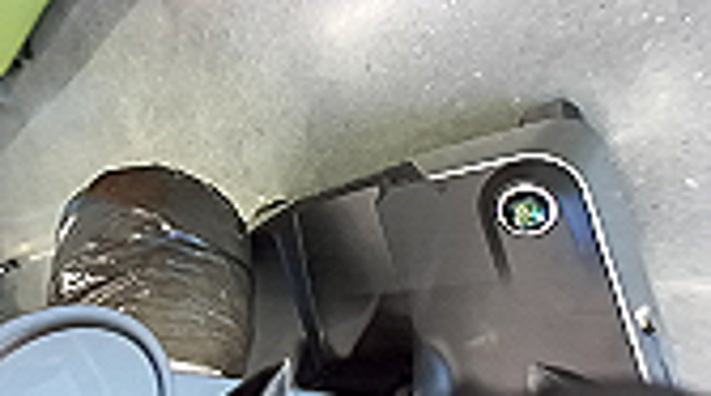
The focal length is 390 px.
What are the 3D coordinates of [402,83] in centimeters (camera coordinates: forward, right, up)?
(70.0, 8.5, 20.9)

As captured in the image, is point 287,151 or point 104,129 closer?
point 287,151

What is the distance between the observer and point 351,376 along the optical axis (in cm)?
55.1

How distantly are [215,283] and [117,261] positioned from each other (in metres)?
0.11

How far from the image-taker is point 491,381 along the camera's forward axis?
1.424 feet

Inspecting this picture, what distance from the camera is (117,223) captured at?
1.500 ft

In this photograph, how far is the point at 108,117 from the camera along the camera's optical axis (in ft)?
3.99

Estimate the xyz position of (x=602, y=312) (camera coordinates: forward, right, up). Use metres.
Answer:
(0.363, 0.234, -0.109)

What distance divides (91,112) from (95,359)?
130.5 centimetres

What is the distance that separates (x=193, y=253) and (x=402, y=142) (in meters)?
0.43

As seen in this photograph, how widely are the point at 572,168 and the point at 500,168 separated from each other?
0.211ft

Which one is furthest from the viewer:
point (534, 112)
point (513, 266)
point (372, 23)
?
point (372, 23)

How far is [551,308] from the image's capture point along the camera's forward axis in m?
0.39

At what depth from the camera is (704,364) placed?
0.58 m

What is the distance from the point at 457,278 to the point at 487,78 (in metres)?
0.36

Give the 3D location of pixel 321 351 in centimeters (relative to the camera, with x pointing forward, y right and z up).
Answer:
(60.6, -5.4, -24.3)

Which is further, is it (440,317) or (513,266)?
(440,317)

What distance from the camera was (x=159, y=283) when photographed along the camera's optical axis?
17.44 inches

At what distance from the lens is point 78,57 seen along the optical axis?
47.45 inches

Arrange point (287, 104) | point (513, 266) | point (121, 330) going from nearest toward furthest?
point (121, 330) < point (513, 266) < point (287, 104)

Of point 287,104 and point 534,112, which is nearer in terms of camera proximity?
point 534,112

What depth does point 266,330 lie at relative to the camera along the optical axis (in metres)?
0.65

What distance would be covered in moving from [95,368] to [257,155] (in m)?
0.73
